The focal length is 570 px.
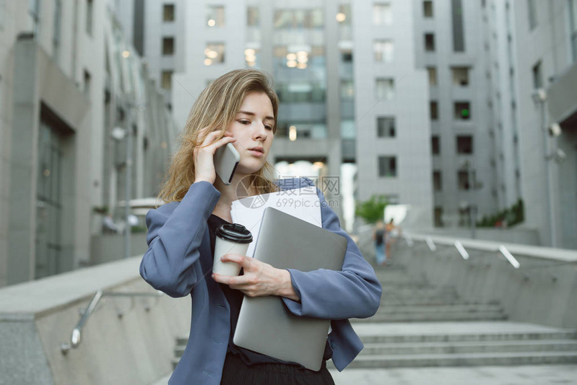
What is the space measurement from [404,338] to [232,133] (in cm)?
647

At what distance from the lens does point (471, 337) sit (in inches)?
300

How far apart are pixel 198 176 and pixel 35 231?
16.0 metres

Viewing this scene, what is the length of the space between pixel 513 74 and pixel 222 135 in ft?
139

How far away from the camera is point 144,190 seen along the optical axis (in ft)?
109

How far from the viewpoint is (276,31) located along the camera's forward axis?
34.8 meters

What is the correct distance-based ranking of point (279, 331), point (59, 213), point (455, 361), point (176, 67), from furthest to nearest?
1. point (176, 67)
2. point (59, 213)
3. point (455, 361)
4. point (279, 331)

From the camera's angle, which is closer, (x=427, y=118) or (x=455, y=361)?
(x=455, y=361)

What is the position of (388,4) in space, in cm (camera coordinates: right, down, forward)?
(673, -1263, 3834)

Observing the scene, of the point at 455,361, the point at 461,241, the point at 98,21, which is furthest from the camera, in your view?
the point at 98,21

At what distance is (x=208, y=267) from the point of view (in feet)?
5.58

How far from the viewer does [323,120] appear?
3659cm

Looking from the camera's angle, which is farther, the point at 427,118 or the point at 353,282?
the point at 427,118

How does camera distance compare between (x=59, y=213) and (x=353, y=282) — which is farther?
(x=59, y=213)

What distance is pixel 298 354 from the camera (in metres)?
1.54

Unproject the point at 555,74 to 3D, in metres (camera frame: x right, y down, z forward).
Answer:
(9.88, -4.36, 21.17)

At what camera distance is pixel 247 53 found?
18.0 ft

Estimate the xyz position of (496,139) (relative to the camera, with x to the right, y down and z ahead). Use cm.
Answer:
(1800, -461, 4938)

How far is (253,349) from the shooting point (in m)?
1.51

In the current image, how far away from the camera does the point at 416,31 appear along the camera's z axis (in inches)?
1887

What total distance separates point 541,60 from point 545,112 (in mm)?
2215

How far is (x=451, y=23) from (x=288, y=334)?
52.2 meters

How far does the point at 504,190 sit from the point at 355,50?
1868 cm
